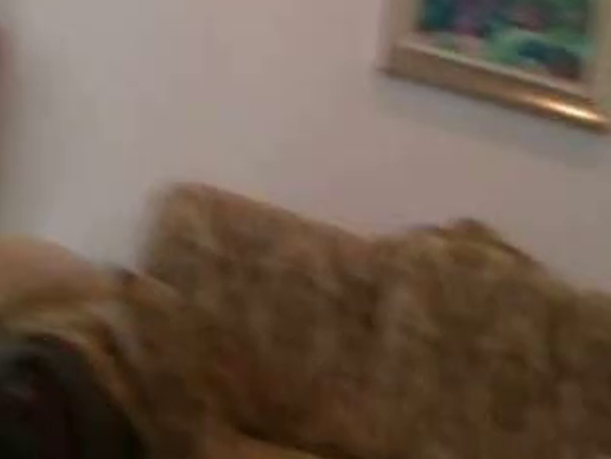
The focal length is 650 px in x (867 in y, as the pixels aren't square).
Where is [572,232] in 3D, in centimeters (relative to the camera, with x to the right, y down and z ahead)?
(89.6, 0.7, 214.0)

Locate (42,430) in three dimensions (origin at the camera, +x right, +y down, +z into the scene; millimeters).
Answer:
(-532, 304, 1292)

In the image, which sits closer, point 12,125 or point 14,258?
point 14,258

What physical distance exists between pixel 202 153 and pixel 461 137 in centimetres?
87.8

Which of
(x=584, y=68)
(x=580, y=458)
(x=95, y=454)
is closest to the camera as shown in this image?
(x=95, y=454)

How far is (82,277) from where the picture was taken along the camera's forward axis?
1848 millimetres

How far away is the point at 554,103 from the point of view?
7.057 feet

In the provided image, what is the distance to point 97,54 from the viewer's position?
2240 millimetres

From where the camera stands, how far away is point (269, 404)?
1815 mm

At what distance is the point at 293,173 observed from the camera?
7.208 ft

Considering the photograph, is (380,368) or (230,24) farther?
(230,24)

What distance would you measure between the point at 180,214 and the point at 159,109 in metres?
0.436

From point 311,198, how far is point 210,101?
1.386 ft

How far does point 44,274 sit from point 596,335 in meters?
1.586

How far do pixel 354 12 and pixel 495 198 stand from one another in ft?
2.183

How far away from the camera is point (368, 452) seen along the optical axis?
1.801m

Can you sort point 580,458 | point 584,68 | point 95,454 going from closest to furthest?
point 95,454, point 580,458, point 584,68

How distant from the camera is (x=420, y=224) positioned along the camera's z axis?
7.119ft

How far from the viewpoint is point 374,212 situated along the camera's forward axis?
2.179m

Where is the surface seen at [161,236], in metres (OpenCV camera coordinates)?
(-0.421, 0.016, 1.887)

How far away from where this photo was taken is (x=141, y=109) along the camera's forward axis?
2.229 metres

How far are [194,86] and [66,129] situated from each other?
458mm

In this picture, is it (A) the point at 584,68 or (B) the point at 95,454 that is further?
(A) the point at 584,68
